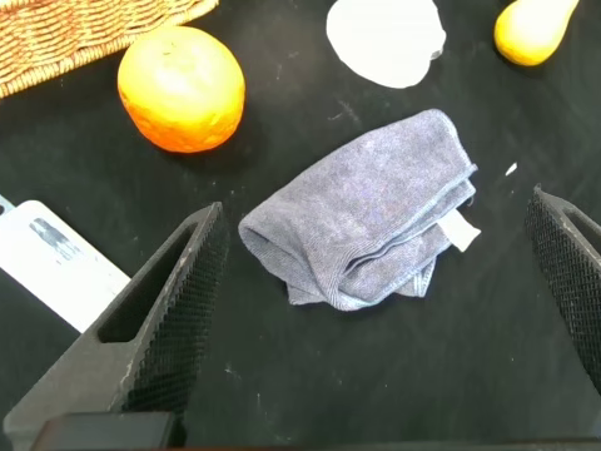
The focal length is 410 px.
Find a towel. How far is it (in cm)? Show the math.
Position in the image: (364, 214)
Edge pixels: (328, 154), (422, 295)
Span in the image = √((422 − 328)² + (295 − 154)²) = 169 px
Physical span ≈ 12.0 cm
Distance = focal length × physical span / span in the image = 410 × 12.0 / 169 = 29.1 cm
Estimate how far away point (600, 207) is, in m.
0.41
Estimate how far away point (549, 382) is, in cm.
32.0
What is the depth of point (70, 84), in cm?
25.9
